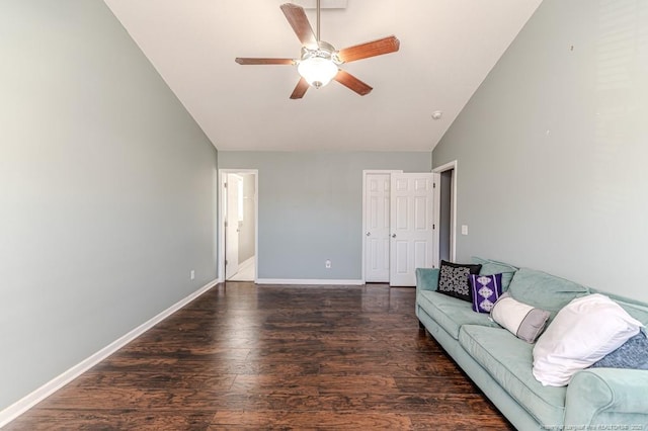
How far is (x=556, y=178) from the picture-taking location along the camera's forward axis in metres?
2.30

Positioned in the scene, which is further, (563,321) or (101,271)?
(101,271)

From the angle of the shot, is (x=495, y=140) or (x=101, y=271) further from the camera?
(x=495, y=140)

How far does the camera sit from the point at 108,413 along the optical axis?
1.81m

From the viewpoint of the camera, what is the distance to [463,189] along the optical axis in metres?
3.86

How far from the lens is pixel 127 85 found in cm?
277

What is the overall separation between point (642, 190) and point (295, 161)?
166 inches

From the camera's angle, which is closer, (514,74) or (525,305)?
(525,305)

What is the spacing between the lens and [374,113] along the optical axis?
4039 mm

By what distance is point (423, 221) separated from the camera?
486 cm

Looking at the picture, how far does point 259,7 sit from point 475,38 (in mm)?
2186

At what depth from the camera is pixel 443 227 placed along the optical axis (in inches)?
198

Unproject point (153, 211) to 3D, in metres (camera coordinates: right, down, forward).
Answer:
(-1.96, -0.04, 3.18)

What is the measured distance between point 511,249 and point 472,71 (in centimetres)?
208

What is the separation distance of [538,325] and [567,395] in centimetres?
69

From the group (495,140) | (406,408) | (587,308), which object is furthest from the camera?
(495,140)

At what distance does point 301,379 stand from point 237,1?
334 centimetres

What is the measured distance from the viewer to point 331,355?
8.27 feet

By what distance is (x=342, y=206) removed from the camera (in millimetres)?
5020

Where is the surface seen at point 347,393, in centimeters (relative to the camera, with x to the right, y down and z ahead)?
(17, 129, 201)

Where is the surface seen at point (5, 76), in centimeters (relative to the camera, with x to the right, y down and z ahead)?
(-201, -88, 175)

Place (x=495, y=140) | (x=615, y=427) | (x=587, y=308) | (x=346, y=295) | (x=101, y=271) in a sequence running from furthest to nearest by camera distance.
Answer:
(x=346, y=295), (x=495, y=140), (x=101, y=271), (x=587, y=308), (x=615, y=427)

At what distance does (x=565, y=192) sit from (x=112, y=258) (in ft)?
13.0
